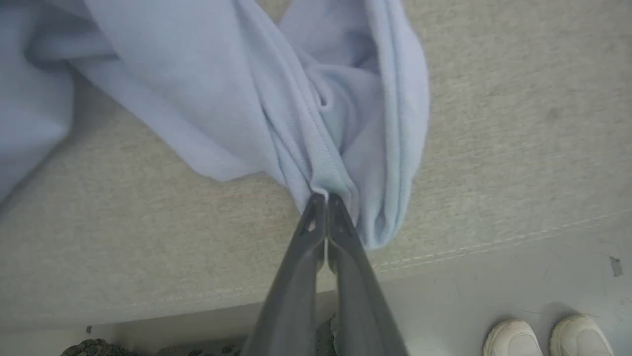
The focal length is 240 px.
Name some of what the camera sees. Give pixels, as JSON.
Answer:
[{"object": "garment", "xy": [316, 99]}]

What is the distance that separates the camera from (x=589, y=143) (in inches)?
4.20
